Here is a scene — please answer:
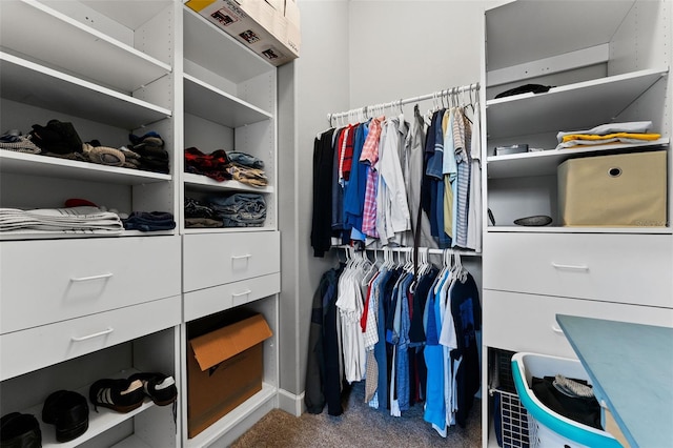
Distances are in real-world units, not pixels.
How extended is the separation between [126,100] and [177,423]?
131cm

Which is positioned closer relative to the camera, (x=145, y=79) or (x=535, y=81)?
(x=145, y=79)

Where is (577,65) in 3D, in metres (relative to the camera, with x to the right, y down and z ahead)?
(1.29, -0.85, 1.49)

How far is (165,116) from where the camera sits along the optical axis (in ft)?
3.89

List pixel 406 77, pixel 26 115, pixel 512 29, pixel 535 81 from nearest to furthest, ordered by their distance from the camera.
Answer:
pixel 26 115
pixel 512 29
pixel 535 81
pixel 406 77

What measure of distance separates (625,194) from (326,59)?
1760mm

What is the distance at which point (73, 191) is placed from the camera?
3.85ft

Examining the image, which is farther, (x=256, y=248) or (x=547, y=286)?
(x=256, y=248)

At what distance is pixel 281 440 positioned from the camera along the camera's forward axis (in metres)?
1.43

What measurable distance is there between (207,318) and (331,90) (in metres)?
1.68

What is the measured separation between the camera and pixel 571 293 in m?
1.06

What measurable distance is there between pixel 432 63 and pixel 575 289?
1.62 meters

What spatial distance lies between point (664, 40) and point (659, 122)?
0.28 m

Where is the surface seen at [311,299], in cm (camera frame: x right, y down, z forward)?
(-15, 47, 173)

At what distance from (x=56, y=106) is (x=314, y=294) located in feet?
4.82

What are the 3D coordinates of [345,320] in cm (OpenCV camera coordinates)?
(5, 54, 157)

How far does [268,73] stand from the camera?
168 centimetres

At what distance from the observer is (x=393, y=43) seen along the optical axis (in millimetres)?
2051

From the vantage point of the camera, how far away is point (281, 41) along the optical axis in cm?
143

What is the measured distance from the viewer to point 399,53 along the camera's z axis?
2033 millimetres

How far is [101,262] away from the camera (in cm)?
94

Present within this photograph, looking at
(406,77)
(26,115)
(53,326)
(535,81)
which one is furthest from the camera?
(406,77)

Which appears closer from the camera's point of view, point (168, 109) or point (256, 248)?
point (168, 109)
